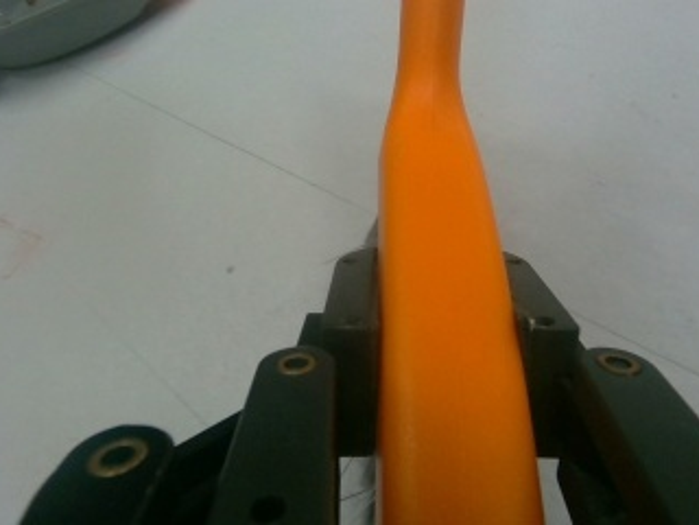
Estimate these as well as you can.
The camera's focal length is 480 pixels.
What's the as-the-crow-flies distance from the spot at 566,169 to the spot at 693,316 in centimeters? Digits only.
6.4
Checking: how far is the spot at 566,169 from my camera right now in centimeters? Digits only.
16.4
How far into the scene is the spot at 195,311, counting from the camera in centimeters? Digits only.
18.2
